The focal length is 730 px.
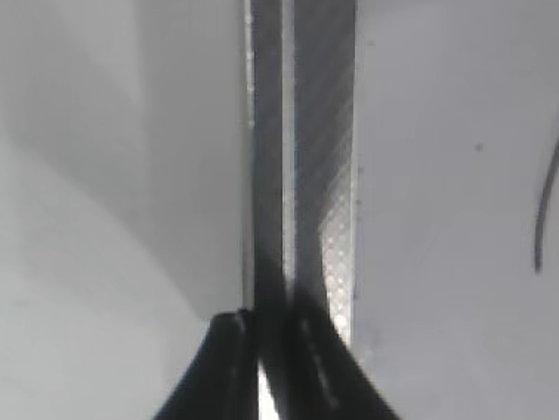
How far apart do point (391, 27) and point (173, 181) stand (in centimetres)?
4.7

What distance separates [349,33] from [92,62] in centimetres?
4.5

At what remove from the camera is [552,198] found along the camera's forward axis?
0.383 ft

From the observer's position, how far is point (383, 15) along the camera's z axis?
0.325 feet

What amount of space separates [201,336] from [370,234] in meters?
0.04

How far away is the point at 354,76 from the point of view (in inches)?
3.82

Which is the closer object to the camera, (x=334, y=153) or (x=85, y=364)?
(x=334, y=153)

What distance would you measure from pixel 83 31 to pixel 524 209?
75 millimetres

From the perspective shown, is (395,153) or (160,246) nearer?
(395,153)

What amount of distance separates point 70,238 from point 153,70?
1.34 inches

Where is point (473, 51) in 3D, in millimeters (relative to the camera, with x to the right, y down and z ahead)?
(28, -23, 104)

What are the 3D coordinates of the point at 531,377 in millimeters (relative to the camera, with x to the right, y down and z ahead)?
(44, 29, 131)

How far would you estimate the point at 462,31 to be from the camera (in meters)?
0.10

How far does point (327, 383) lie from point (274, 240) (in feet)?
0.07

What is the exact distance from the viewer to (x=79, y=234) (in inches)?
5.03

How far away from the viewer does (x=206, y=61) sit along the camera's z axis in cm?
11.7

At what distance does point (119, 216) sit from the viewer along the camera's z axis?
5.00 inches

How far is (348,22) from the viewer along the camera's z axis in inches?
3.63

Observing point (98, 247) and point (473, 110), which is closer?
point (473, 110)

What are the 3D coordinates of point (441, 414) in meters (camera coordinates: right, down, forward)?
(0.029, 0.036, 0.133)

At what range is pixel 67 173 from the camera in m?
0.12
